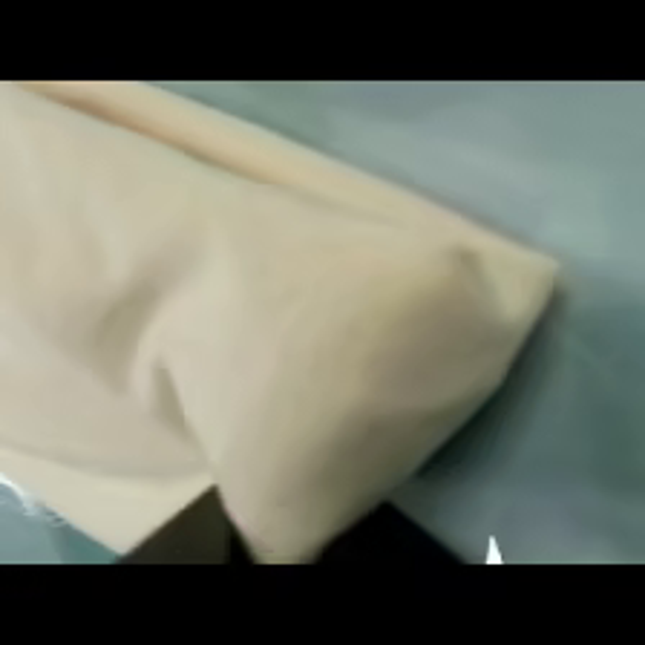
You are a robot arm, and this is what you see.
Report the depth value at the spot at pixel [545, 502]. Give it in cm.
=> 13.9 centimetres
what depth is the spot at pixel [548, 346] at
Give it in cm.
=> 12.5 centimetres
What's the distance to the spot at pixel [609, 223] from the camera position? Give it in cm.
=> 11.0 centimetres
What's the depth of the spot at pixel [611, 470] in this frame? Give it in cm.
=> 12.6 centimetres
